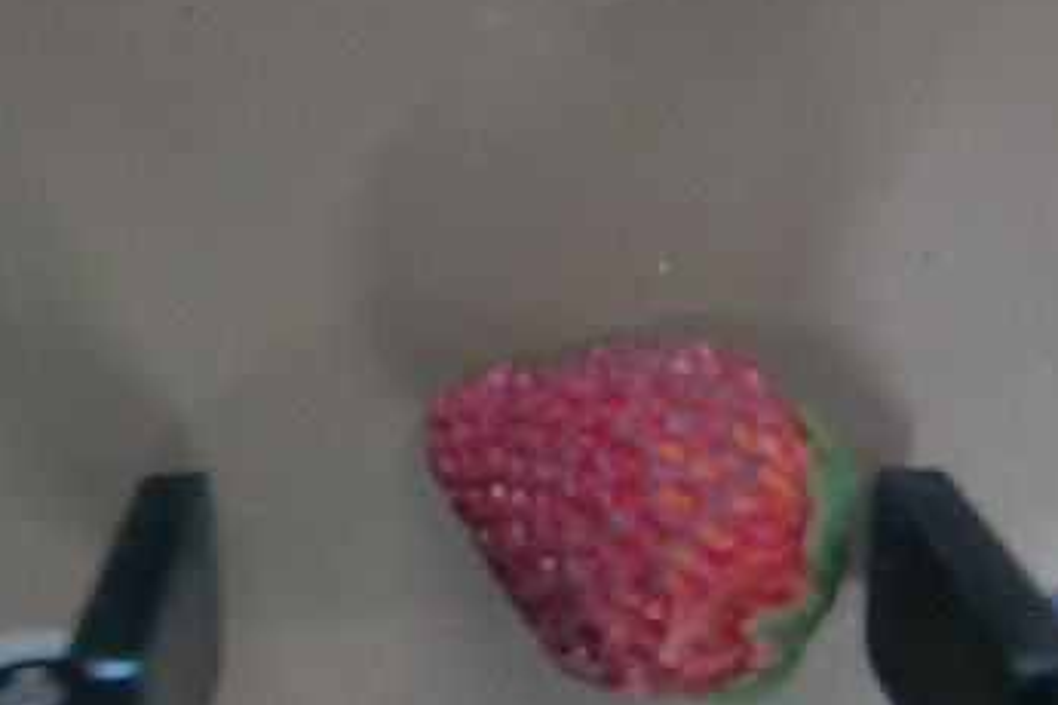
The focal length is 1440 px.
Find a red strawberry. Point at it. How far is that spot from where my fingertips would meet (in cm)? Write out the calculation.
Where the fingertips would meet: at (542, 546), depth ≈ 15.9 cm
Red strawberry: at (642, 491), depth ≈ 12.2 cm
Forward = object depth - fingertip depth = 12.2 - 15.9 = -3.7 cm
Right of the fingertips ≈ 0.6 cm
Down from the fingertips ≈ -1.4 cm
Distance = √(forward² + right² + down²) = √((-3.7)² + 0.6² + (-1.4)²) = 4.0 cm
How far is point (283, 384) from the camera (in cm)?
14.4
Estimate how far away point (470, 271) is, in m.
0.14
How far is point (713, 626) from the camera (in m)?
0.12
